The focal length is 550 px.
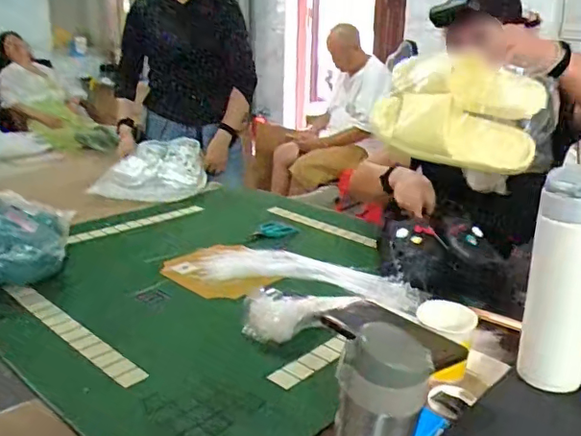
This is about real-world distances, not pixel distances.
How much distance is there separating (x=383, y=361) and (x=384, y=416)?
0.176 feet

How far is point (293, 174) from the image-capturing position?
9.160ft

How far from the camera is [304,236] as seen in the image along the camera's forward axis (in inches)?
48.78

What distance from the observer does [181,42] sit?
1745mm

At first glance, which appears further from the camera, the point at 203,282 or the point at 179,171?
the point at 179,171

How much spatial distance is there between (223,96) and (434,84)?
1034mm

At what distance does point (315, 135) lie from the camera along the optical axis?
295.8cm

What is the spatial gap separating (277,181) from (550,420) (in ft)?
7.774

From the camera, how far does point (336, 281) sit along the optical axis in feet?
3.272

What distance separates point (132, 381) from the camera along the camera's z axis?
736 mm

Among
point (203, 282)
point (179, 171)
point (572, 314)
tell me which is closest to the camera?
point (572, 314)

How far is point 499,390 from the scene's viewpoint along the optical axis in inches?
23.04

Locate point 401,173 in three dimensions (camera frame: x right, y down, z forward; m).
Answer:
(0.241, -0.097, 1.202)

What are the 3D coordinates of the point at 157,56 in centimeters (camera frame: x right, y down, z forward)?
(-43.0, -52.2, 178.7)

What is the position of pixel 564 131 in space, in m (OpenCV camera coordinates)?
(0.581, -0.185, 1.177)

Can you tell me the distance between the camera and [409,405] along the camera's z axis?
17.29 inches

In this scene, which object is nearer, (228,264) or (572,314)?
(572,314)

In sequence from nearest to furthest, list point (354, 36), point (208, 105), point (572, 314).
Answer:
1. point (572, 314)
2. point (208, 105)
3. point (354, 36)

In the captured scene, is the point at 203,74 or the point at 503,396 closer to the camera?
the point at 503,396

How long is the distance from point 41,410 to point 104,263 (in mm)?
524

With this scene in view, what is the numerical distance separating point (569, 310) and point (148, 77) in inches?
62.10

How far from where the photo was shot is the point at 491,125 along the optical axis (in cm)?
88.4

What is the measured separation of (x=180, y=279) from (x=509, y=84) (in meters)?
0.659
